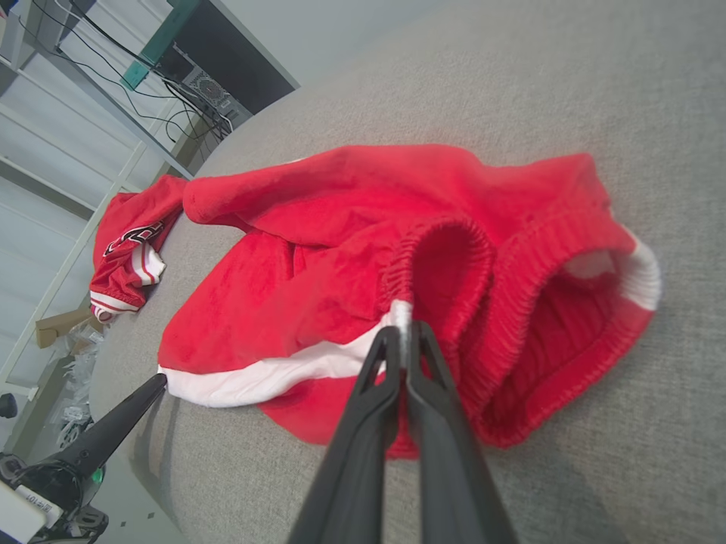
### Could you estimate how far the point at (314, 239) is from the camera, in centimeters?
Approximately 21.3cm.

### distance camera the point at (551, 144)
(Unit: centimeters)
Approximately 17.0cm.

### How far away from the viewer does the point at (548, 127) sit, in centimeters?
Approximately 17.7cm.

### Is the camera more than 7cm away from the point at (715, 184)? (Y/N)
Y.

